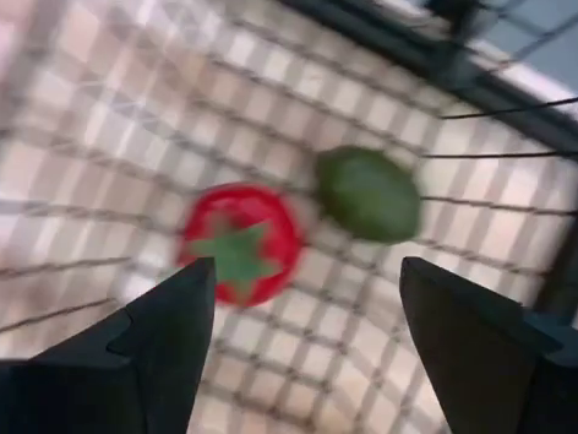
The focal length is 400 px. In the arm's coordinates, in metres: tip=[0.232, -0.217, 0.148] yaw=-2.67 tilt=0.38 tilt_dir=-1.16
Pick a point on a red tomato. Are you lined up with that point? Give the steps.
Red tomato: at (240, 243)
Going straight down, the gripper lands at: (295, 251)
Error right in the image ≈ -0.028 m
Error up in the image ≈ 0.005 m
Image right, in the arm's axes = (cos(yaw), sin(yaw)) = (cos(-2.67), sin(-2.67)) = (-0.891, -0.454)
Image up, in the arm's axes = (-sin(yaw), cos(yaw)) = (0.454, -0.891)
Move = error right × image right + error up × image up = -0.028 × (-0.891, -0.454) + 0.005 × (0.454, -0.891) = (0.027, 0.008) m
Target = tip + move = (0.232, -0.217) + (0.027, 0.008) = (0.259, -0.209) m
Length of the move = √(0.027² + 0.008²) = 0.028 m
Lined up (within 0.02 m)? 0.028 ≥ 0.02, so no
